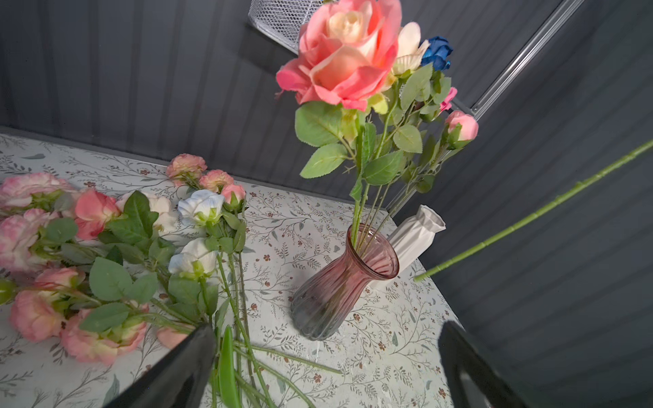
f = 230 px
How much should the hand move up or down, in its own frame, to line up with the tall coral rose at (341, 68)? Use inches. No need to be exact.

It's 4 in up in the gripper's frame.

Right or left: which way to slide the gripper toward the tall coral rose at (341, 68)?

The tall coral rose at (341, 68)? right.

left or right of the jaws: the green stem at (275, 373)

The answer is left.

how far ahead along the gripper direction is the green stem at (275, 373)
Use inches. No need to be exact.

About 6 in, forward only.

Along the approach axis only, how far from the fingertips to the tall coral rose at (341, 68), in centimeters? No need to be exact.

Still 9 cm.

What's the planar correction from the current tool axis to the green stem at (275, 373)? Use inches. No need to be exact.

The gripper should go 3 in left and 12 in down.

